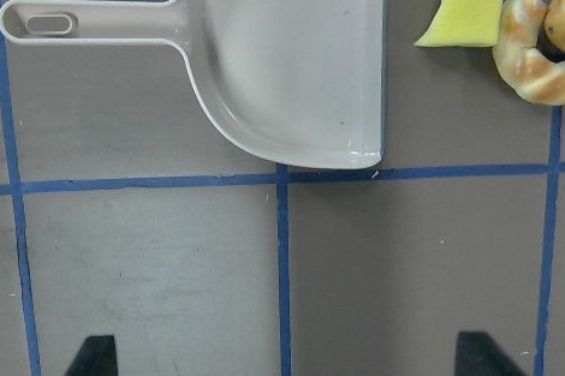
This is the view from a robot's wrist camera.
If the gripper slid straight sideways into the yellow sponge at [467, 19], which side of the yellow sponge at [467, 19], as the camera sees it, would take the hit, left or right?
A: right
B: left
B
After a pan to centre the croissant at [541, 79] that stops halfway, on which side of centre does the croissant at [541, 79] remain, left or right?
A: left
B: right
B
